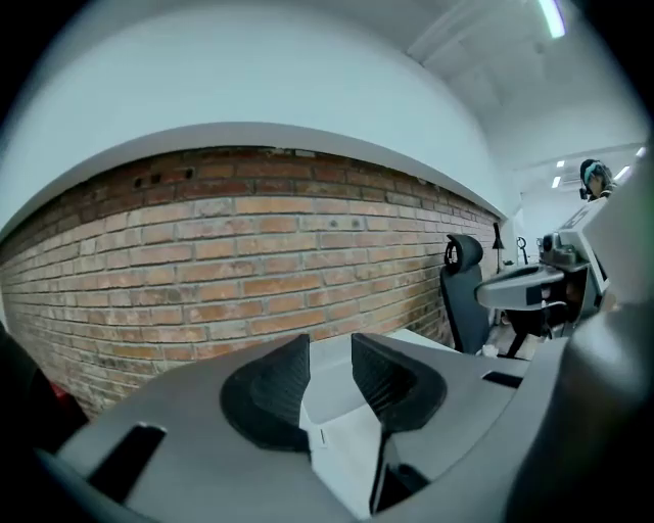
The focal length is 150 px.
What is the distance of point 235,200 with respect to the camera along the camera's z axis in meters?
0.374

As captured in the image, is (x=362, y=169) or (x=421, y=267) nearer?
(x=362, y=169)

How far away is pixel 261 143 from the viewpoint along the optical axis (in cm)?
34.2

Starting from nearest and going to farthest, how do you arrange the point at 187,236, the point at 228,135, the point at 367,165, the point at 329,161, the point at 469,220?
the point at 228,135
the point at 187,236
the point at 329,161
the point at 367,165
the point at 469,220

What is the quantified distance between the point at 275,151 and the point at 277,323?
52.2 centimetres

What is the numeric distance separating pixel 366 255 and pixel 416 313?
391 mm

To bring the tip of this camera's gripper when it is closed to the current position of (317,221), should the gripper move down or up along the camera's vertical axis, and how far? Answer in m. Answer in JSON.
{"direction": "up", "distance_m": 0.176}

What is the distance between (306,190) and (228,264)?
31.1 cm

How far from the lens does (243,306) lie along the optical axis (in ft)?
1.258

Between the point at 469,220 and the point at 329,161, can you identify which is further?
the point at 469,220

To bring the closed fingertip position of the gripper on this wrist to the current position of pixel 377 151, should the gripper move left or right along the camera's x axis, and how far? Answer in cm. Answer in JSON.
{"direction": "right", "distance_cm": 15.0}

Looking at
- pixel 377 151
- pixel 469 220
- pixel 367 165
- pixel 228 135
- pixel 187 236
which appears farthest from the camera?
pixel 469 220

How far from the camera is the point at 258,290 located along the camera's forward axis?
39.9 cm

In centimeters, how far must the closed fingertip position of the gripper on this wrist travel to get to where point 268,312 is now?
35.9

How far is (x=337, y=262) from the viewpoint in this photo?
49.0 cm

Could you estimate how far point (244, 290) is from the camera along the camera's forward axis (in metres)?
0.386

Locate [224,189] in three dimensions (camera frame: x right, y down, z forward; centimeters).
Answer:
(-28.9, -20.0, 36.1)

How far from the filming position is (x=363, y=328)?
525 millimetres

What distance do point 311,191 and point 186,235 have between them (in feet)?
1.251

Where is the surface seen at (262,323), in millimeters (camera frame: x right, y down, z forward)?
(-186, 178, 401)

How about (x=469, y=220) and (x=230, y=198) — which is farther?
(x=469, y=220)

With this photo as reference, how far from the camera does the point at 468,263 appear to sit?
54.1cm

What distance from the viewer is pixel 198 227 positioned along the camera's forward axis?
33.8cm

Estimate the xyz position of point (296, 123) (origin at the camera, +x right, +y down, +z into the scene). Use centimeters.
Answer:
(-7.4, -32.9, 29.2)

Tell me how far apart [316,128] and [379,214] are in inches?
14.28

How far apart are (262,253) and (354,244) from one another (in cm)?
29.2

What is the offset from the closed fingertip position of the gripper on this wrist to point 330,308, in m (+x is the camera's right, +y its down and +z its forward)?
(0.001, 0.101, 0.370)
